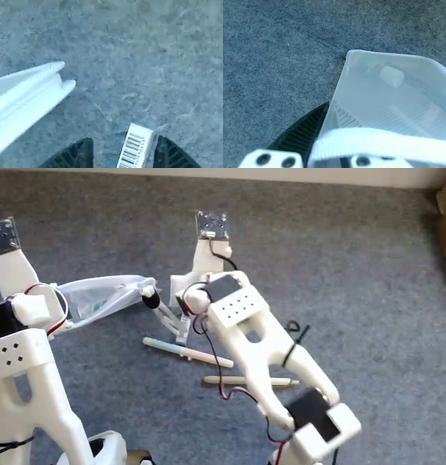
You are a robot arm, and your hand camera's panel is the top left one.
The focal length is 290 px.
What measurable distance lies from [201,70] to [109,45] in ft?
0.225

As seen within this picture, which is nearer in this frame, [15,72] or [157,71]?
[157,71]

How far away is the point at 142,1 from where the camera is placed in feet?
0.698

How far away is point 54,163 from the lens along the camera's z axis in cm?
10.9

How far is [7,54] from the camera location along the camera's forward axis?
23.9 centimetres

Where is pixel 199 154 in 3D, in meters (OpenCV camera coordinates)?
(0.057, 0.046, 0.186)

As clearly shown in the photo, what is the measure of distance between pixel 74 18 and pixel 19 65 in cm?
5.8

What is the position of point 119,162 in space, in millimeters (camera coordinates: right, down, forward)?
(5, 51, 185)

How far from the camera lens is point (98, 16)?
0.221 m

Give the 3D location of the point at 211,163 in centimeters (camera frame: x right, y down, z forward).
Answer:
(6.4, 5.1, 18.3)

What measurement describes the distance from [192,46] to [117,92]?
0.200 ft

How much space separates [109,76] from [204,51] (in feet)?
0.224

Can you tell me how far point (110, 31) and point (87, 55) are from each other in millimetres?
25

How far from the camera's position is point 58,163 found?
109 millimetres

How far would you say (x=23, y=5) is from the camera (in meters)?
0.241

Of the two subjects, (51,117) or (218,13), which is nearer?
(218,13)

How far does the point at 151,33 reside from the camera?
0.207 meters

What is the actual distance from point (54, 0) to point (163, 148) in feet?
0.533

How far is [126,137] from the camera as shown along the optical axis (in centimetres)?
20.1

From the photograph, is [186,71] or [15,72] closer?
[186,71]

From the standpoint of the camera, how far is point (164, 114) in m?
0.196
